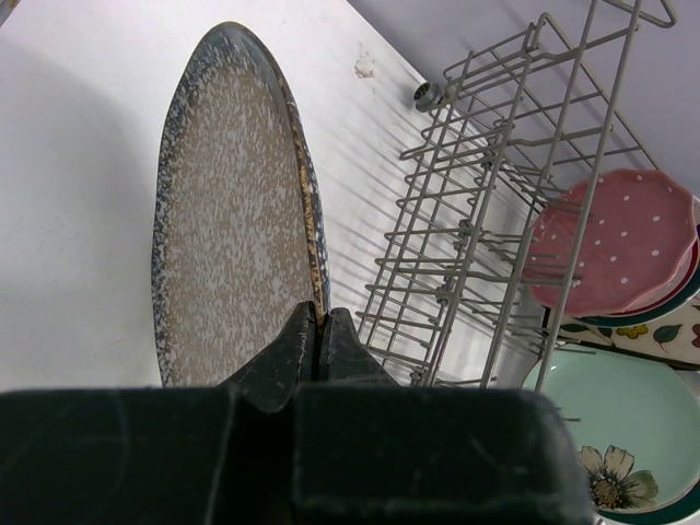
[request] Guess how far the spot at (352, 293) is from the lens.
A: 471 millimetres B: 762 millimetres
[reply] A
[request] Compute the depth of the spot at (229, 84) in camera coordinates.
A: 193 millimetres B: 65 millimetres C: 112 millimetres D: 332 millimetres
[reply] A
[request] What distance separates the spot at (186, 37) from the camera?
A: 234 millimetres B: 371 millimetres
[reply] B
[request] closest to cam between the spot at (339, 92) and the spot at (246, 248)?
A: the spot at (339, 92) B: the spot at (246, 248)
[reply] B
